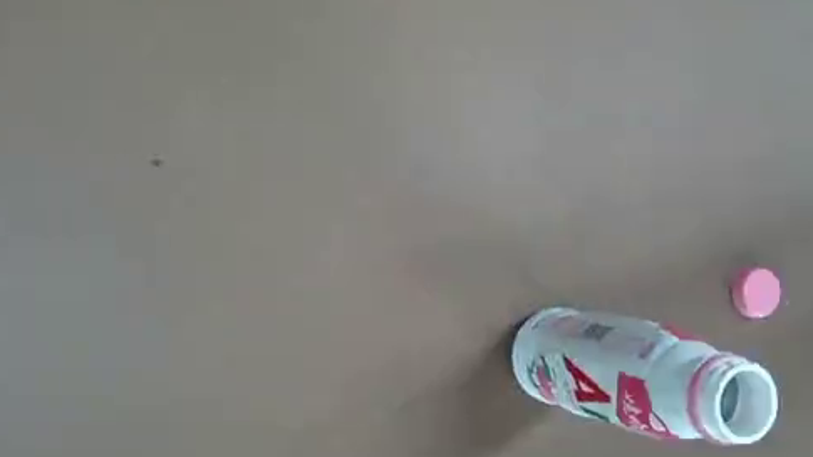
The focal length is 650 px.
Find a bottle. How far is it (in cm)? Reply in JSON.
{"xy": [631, 374], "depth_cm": 33.0}
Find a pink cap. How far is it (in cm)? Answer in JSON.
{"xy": [756, 287], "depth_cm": 52.4}
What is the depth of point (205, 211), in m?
0.387
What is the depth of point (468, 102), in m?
0.444
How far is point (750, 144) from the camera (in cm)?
52.9
